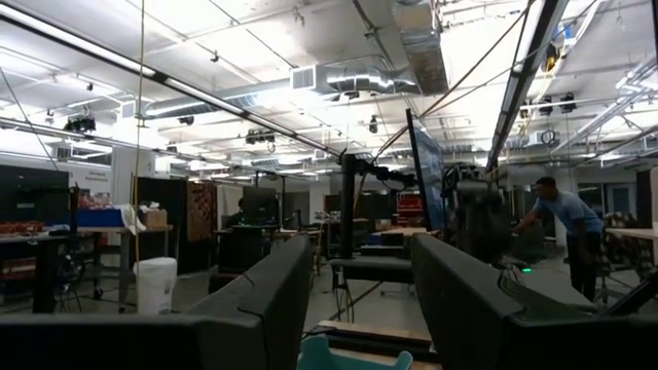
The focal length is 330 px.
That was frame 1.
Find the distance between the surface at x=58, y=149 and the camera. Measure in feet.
~15.9 feet
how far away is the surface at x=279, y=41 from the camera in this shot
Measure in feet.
~11.8 feet
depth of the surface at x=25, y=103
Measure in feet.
~15.2 feet
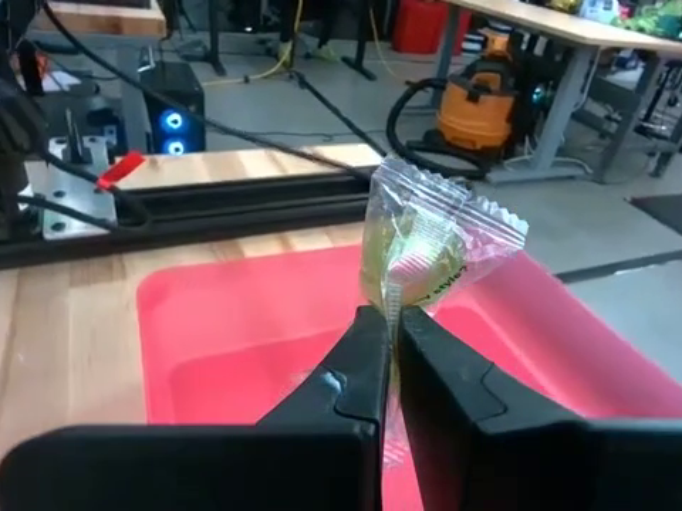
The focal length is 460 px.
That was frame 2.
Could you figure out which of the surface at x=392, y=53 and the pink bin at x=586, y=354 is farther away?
the surface at x=392, y=53
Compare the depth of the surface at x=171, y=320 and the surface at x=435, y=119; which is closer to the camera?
the surface at x=171, y=320
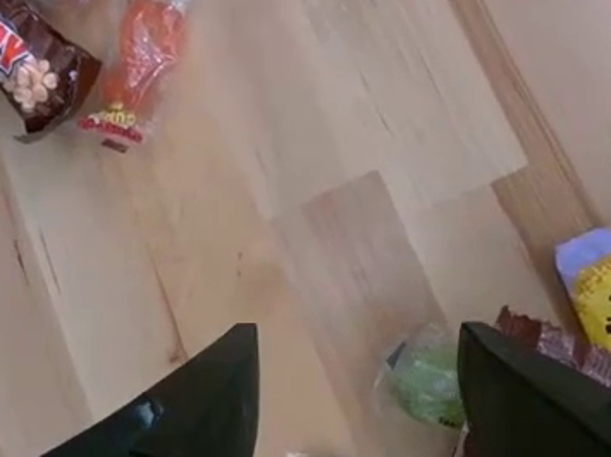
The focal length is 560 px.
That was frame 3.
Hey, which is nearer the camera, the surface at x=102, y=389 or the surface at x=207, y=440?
the surface at x=207, y=440
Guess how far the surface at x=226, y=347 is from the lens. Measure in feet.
~0.3 feet
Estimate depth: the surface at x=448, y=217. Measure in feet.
~0.6 feet
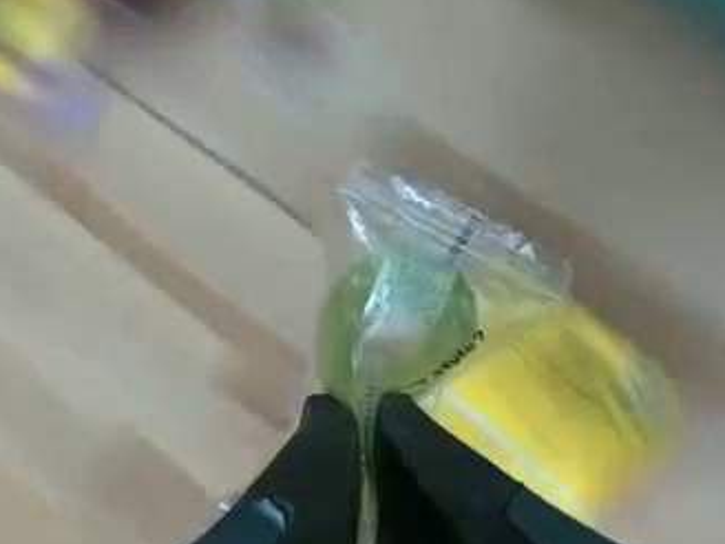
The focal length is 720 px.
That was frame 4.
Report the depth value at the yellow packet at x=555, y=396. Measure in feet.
~0.6 feet
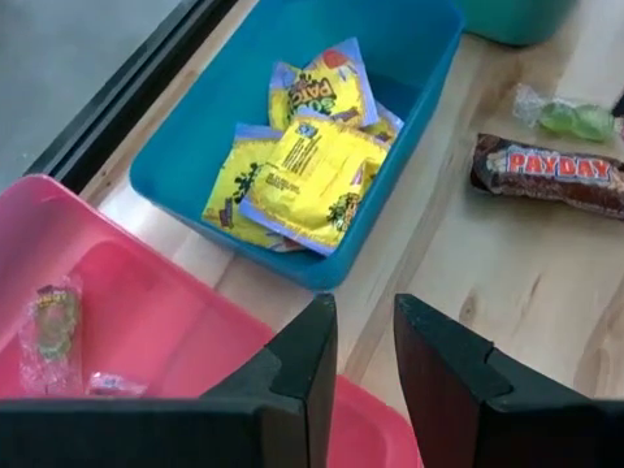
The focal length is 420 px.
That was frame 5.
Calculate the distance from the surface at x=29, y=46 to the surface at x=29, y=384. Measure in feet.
~6.6 feet
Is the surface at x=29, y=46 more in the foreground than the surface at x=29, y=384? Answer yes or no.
no
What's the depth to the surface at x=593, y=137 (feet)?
~0.8 feet
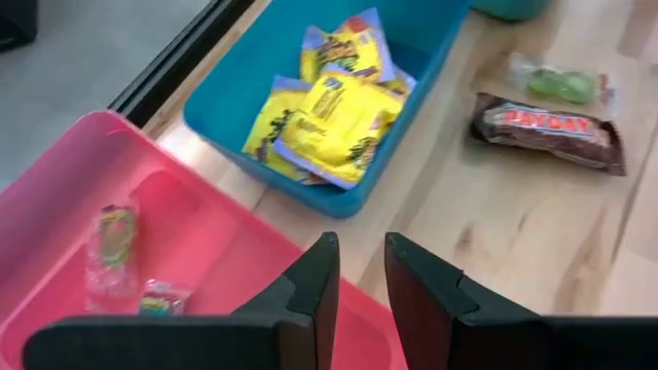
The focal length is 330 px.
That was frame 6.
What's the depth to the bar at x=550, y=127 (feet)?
~0.7 feet
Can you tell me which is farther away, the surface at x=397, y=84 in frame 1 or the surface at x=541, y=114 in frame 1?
the surface at x=541, y=114 in frame 1
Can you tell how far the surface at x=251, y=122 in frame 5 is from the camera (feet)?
~1.0 feet
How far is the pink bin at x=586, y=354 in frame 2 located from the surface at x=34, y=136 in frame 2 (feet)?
~1.2 feet
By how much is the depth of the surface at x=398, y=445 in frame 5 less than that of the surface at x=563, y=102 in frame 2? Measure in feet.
7.5 feet
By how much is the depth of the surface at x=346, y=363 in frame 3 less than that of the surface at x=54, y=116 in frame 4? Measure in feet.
0.2 feet
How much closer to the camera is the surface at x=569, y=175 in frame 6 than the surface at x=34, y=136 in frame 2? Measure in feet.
0.3 feet
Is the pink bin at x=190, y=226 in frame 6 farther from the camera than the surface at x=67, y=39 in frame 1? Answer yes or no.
no
